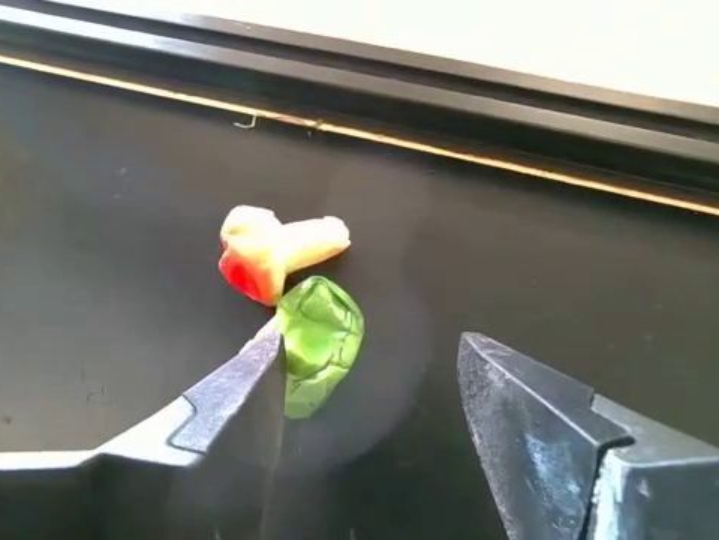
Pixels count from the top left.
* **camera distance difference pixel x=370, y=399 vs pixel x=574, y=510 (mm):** 68
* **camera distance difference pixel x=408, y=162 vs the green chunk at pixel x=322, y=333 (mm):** 36
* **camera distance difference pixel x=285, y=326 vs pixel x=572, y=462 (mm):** 59
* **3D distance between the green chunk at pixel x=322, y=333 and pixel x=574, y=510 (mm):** 73
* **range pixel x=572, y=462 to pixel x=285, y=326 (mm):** 77
